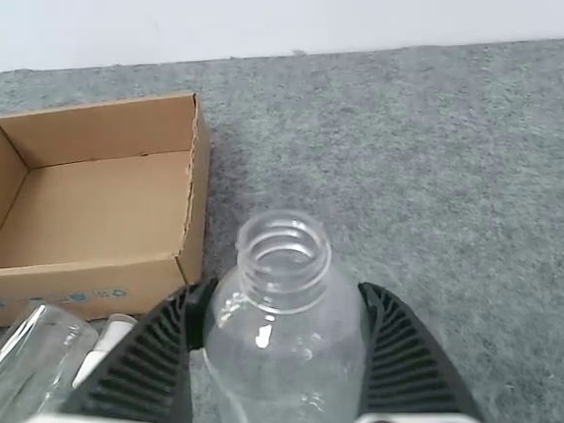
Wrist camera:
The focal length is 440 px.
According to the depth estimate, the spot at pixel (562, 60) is 0.410 m from the camera.
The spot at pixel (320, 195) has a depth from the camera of 0.326 m.
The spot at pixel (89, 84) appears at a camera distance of 0.467 m.
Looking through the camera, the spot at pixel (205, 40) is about 0.461 m away.
